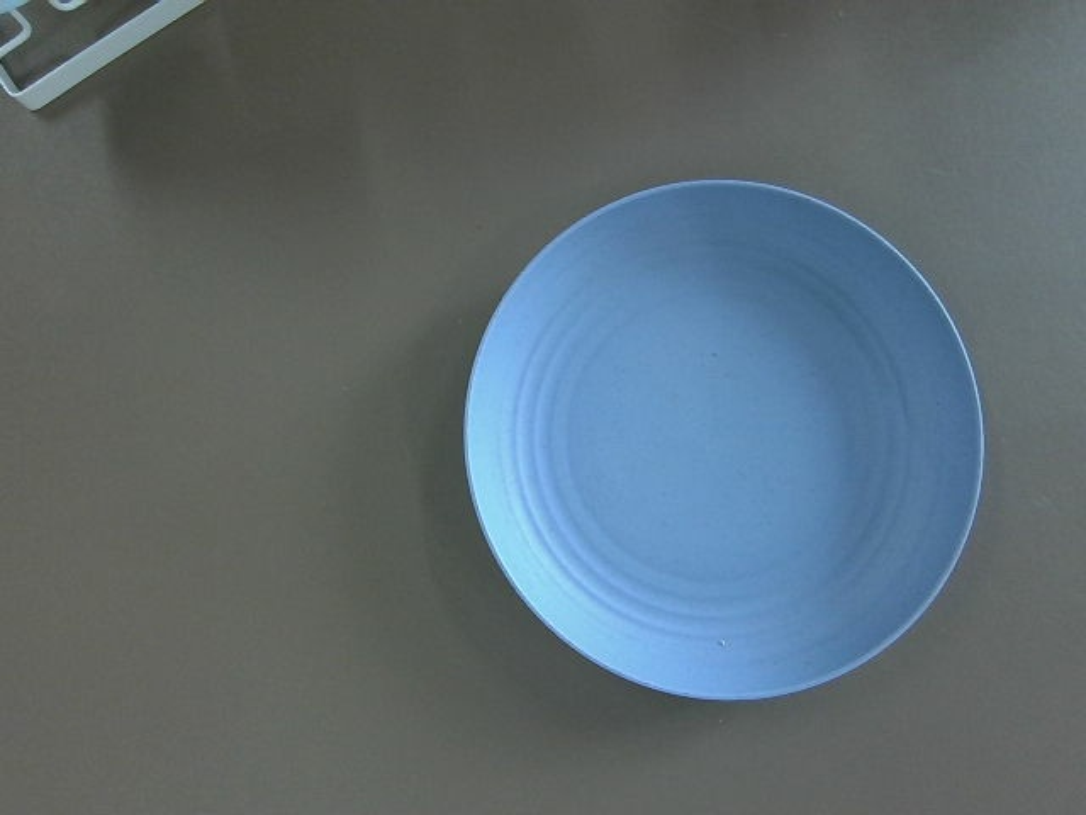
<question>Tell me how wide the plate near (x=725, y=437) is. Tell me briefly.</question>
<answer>Around 23.0 cm across.</answer>
